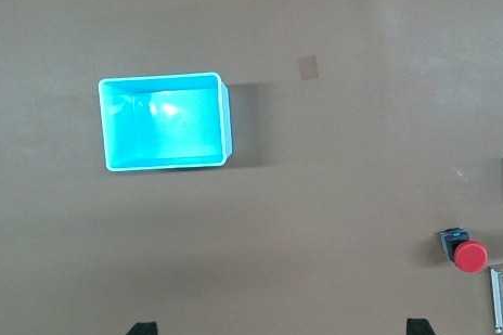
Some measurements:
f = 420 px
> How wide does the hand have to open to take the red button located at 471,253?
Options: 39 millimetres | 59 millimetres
39 millimetres
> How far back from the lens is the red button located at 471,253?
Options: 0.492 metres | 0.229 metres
0.492 metres
